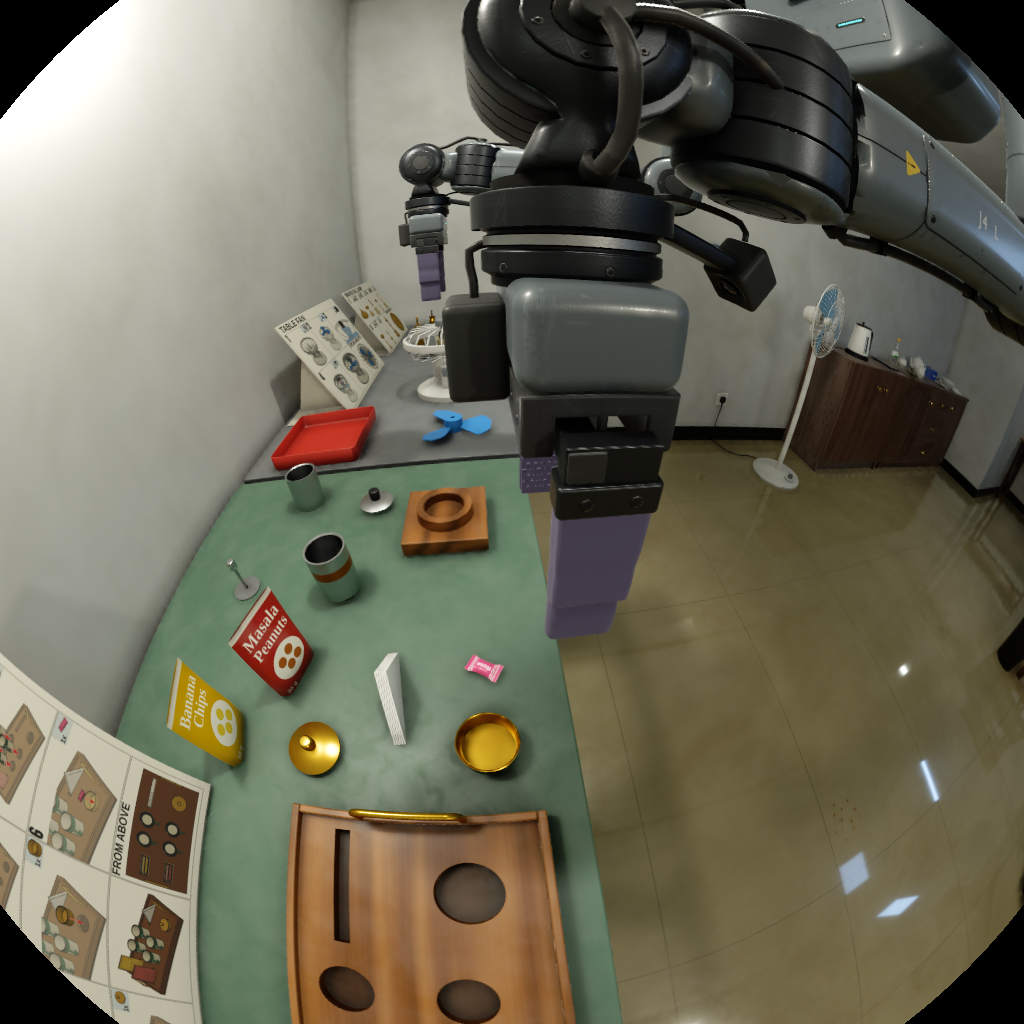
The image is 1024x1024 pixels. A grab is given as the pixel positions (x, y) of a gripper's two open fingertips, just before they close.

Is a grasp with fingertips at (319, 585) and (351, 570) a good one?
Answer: No

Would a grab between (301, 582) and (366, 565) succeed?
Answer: Yes

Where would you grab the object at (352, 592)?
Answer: [[312, 586], [358, 561]]

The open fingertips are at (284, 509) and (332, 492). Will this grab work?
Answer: No

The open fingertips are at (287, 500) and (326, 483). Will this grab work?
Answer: Yes

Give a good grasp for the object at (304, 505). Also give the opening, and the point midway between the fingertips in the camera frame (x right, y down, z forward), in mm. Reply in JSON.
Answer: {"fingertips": [[288, 500], [326, 485]], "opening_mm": 72, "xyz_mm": [-346, -32, 594]}

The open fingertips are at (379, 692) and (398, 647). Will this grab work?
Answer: No

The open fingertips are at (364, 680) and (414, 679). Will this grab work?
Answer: Yes

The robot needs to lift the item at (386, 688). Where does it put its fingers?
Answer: [[373, 688], [406, 684]]

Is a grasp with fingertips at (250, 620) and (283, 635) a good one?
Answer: Yes

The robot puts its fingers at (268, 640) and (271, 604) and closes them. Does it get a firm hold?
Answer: No

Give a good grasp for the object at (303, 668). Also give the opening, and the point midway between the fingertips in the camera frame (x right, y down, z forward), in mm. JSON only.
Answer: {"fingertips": [[241, 666], [289, 601]], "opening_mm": 90, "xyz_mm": [-250, 123, 327]}

